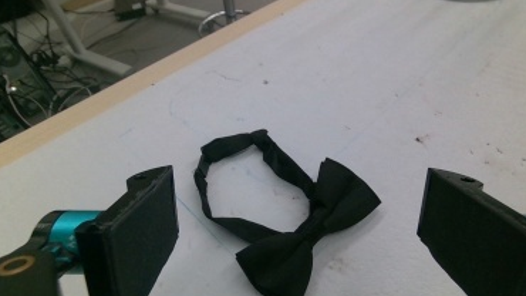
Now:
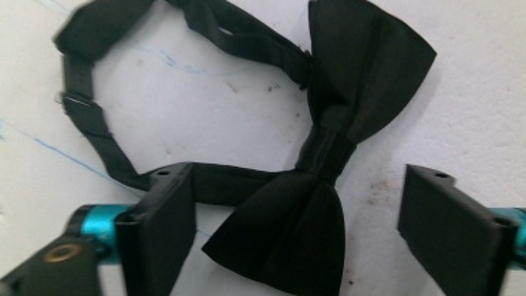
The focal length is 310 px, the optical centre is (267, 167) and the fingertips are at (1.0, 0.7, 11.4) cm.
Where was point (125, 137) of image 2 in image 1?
[213, 199]
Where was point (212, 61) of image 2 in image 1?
[269, 178]
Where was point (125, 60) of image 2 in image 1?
[226, 166]
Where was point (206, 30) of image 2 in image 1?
[271, 163]
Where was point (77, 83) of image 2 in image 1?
[202, 167]
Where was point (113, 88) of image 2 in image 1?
[216, 176]
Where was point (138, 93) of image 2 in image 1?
[227, 182]
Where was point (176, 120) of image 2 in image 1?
[241, 199]
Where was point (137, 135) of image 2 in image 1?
[219, 200]
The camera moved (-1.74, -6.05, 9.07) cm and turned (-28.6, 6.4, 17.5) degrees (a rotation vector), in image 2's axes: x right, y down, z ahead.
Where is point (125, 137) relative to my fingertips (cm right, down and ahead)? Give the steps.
In image 1: (213, 199)
Lens distortion: small
Without the rotation = (213, 199) rotated by (28.6, -6.4, -17.5) degrees = (160, 61)
Shift in y = 61 − 137 = -76 px
Pixels from centre = 61 − 167 = -106 px
Depth = (focal length × move down − pixels from centre × move ahead) ÷ shift = (310 × (-6.05) − (-106) × 9.07) ÷ (-76) = (-1875.5 − (-961.42)) ÷ (-76) = -914.08 ÷ (-76) = 12.0 cm
Right of the camera = (x − centre x) × depth ÷ focal length = (125 − 267) × 12.0 ÷ 310 = -5.5 cm
Down from the camera = (y − centre y) × depth ÷ focal length = (137 − 167) × 12.0 ÷ 310 = -1.2 cm
From the fingertips = (right, down, depth) − fingertips = (-5.5, -1.2, 12.0) − (1.0, 0.7, 11.4) = (-6.5, -1.9, 0.6) cm
If I closed now, would that point be between the fingertips? no
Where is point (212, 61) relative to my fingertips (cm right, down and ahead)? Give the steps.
In image 1: (269, 178)
Lens distortion: small
Without the rotation = (269, 178) rotated by (28.6, -6.4, -17.5) degrees = (210, 19)
Shift in y = 19 − 61 = -42 px
Pixels from centre = 19 − 167 = -148 px
Depth = (focal length × move down − pixels from centre × move ahead) ÷ shift = (310 × (-6.05) − (-148) × 9.07) ÷ (-42) = (-1875.5 − (-1342.36)) ÷ (-42) = -533.14 ÷ (-42) = 12.7 cm
Right of the camera = (x − centre x) × depth ÷ focal length = (212 − 267) × 12.7 ÷ 310 = -2.3 cm
Down from the camera = (y − centre y) × depth ÷ focal length = (61 − 167) × 12.7 ÷ 310 = -4.3 cm
From the fingertips = (right, down, depth) − fingertips = (-2.3, -4.3, 12.7) − (1.0, 0.7, 11.4) = (-3.3, -5.0, 1.3) cm
If I closed now, would that point be between the fingertips? no
